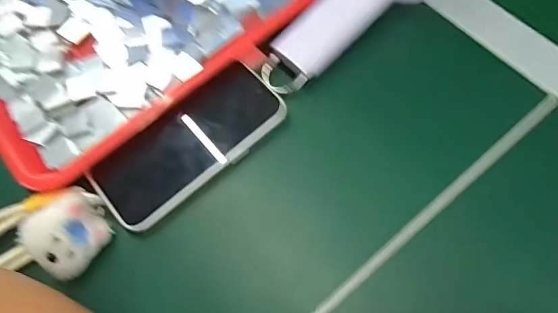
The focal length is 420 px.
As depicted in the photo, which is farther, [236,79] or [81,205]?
[236,79]

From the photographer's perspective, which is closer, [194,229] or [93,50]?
[194,229]

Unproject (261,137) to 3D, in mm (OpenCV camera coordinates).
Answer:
(-14, -15, 320)

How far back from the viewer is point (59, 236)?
275 millimetres

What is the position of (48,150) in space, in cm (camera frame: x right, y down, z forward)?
(-17.5, -0.4, 32.0)

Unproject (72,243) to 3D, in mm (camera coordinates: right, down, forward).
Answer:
(-136, 57, 278)

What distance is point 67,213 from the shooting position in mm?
278

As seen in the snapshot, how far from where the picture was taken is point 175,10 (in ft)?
1.21

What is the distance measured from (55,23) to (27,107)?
0.305 feet

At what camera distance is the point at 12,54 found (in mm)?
358

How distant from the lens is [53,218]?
0.903 ft

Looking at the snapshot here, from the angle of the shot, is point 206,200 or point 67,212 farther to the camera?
point 206,200

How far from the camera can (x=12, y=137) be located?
12.66 inches

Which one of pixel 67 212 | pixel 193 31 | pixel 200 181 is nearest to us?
pixel 67 212

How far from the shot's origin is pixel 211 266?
0.32m

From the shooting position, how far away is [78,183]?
308 millimetres

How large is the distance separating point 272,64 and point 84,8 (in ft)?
0.61

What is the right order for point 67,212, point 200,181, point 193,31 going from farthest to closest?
point 193,31, point 200,181, point 67,212

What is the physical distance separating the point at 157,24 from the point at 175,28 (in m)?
0.02

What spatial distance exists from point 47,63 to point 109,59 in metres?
0.05

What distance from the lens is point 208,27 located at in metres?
0.36

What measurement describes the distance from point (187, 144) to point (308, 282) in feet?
0.49

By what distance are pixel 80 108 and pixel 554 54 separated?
1.275 ft
